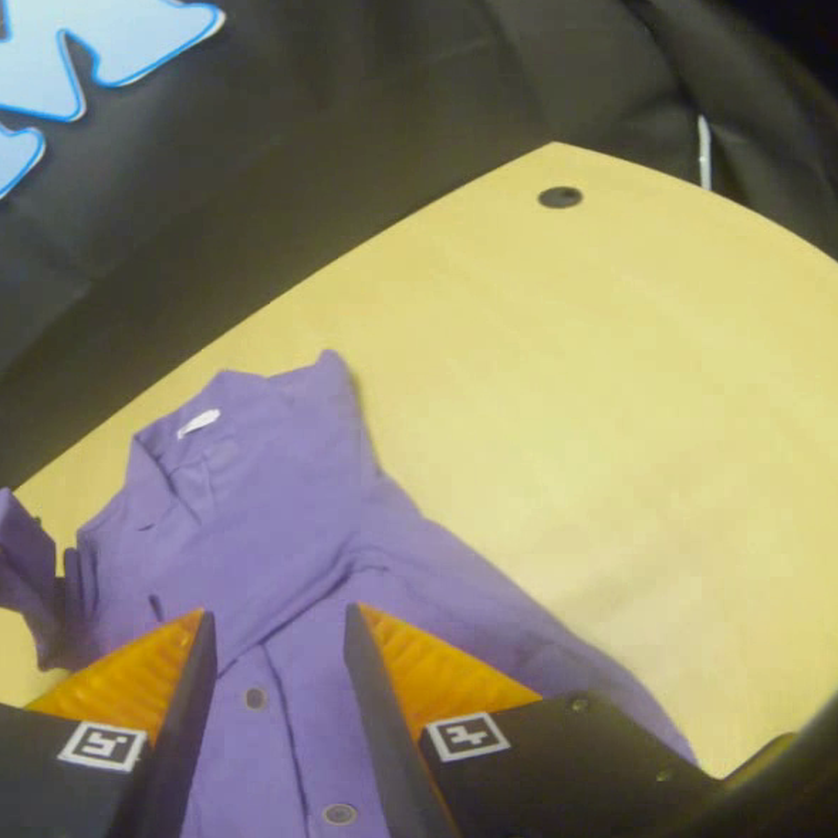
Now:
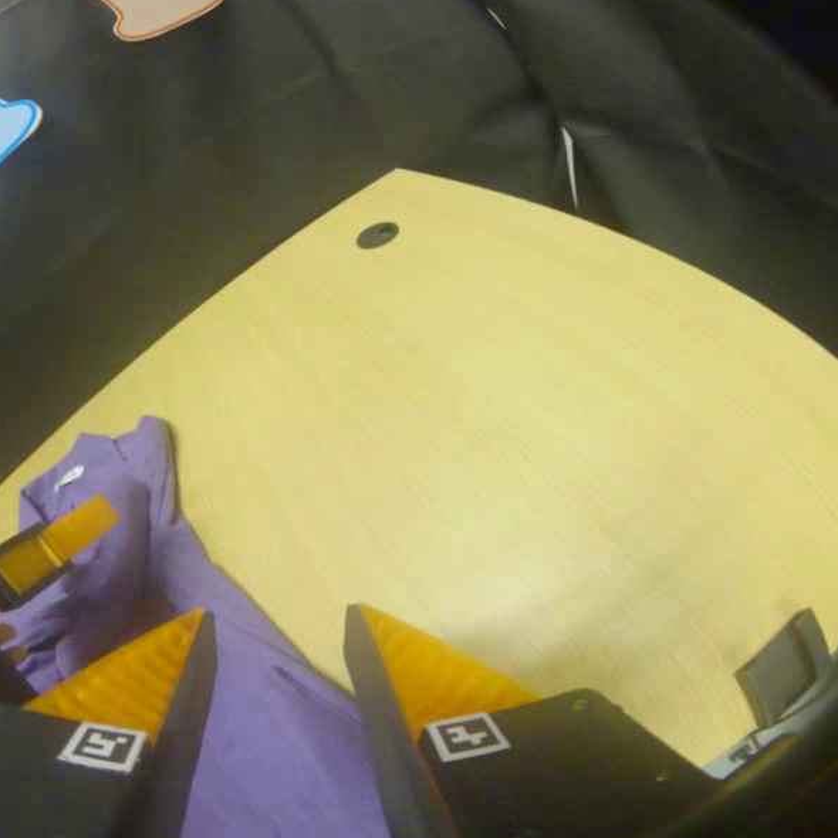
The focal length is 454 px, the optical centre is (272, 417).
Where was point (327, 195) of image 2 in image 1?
[489, 155]
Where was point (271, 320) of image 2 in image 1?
[458, 264]
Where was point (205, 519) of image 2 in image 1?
[416, 466]
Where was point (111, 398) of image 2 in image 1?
[247, 337]
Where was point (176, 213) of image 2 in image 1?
[349, 146]
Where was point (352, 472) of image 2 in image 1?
[602, 416]
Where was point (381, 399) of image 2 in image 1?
[615, 347]
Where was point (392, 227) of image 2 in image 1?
[571, 192]
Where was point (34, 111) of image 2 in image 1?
[215, 14]
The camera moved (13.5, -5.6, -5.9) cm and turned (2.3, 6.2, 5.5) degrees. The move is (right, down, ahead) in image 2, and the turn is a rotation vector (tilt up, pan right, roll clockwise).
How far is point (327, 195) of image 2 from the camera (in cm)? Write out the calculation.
Match in image 1: (489, 155)
Lens distortion: too large to triangulate
Depth by eye: about 60.0 cm
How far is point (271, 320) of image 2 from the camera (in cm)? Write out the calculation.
Match in image 1: (458, 264)
Lens distortion: too large to triangulate
Depth by eye: about 52.4 cm
